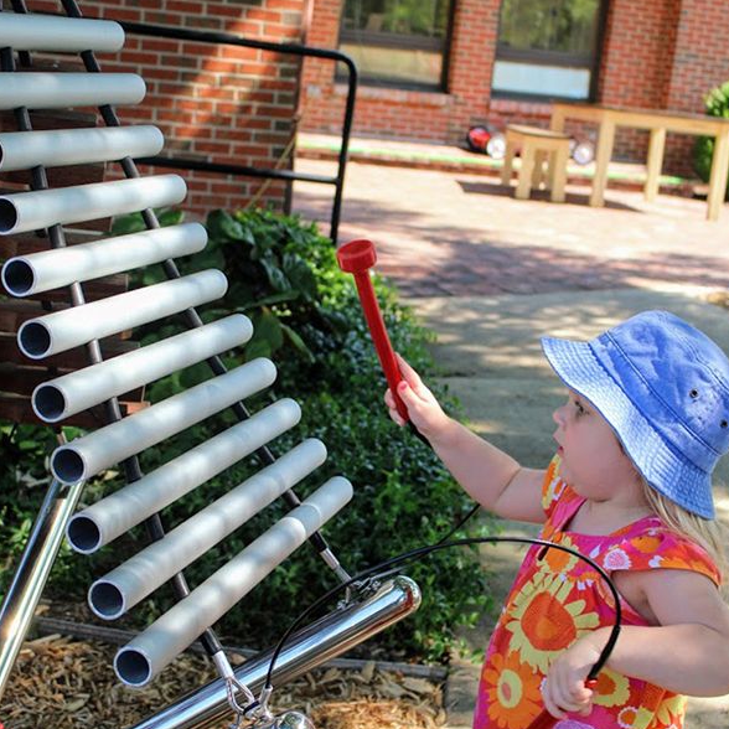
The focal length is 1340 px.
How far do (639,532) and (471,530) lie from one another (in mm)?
1966

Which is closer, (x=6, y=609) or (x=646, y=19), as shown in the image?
(x=6, y=609)

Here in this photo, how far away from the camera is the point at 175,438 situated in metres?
4.02

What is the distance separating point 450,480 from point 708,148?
39.8 ft

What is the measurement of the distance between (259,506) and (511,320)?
5001 millimetres

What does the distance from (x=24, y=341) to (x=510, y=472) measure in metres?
0.83

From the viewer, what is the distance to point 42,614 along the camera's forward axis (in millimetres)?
3324

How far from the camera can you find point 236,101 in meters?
7.40

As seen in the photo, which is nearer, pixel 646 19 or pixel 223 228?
pixel 223 228

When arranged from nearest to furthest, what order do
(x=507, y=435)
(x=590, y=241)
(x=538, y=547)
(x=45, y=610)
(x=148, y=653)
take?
(x=148, y=653) < (x=538, y=547) < (x=45, y=610) < (x=507, y=435) < (x=590, y=241)

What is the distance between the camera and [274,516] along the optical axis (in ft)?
11.5

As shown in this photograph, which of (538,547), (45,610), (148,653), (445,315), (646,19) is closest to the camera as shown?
(148,653)

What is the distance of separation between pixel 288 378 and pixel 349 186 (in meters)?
7.73

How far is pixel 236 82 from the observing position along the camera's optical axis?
24.2 feet

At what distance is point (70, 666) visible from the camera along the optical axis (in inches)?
122

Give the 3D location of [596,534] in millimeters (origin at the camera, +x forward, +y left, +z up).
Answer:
(1867, -323, -237)

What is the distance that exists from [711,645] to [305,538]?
2.19ft

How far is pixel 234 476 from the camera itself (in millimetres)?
3761

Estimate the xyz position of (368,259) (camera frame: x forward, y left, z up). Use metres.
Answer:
(1.86, -0.01, 0.15)

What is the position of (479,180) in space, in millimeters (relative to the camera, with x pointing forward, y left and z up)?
(14175, -1212, 1946)

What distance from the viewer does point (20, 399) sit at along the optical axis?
2.43 metres

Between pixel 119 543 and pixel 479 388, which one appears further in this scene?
pixel 479 388

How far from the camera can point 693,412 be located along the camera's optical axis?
5.78 ft
